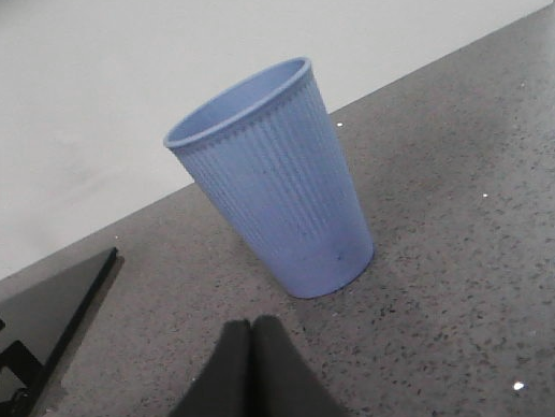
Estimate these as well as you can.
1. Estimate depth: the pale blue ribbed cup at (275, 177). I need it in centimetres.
23.5 cm
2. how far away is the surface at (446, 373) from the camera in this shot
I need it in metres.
0.198 m
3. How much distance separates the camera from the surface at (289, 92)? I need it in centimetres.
22.5 cm
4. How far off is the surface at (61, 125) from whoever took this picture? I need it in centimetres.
55.1 cm
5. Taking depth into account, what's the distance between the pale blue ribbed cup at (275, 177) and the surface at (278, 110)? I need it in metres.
0.030 m
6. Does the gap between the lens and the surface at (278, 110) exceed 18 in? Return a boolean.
false
